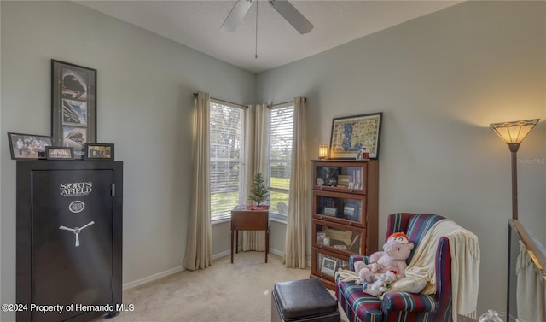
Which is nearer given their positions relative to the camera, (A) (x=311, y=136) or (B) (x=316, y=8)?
(B) (x=316, y=8)

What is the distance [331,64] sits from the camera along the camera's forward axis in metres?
3.17

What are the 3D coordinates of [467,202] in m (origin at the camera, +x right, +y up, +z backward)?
(1.78, -0.38, -2.18)

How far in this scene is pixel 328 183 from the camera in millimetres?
2895

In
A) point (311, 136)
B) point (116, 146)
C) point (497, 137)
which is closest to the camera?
point (497, 137)

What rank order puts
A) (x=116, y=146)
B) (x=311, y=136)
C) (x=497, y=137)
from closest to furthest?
(x=497, y=137) < (x=116, y=146) < (x=311, y=136)

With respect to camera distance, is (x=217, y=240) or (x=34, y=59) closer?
(x=34, y=59)

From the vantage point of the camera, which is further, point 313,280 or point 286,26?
point 286,26

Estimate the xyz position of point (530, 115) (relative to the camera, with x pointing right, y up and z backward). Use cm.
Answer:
(208, 37, -192)

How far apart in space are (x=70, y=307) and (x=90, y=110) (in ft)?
5.87

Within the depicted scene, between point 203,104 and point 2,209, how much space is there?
2153 millimetres

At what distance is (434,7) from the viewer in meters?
2.29

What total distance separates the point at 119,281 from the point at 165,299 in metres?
0.50

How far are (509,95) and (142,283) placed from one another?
4.12 m

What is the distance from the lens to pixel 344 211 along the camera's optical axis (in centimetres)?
277

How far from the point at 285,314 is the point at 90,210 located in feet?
6.21

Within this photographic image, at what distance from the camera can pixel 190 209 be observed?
10.5 ft

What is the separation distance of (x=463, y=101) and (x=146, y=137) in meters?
3.34

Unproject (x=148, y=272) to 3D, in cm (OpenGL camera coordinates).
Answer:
(-149, -133, -285)

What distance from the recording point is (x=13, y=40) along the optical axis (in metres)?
2.00

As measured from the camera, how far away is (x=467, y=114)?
7.19ft

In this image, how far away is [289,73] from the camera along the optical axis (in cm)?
364

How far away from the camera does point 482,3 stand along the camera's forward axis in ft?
6.93
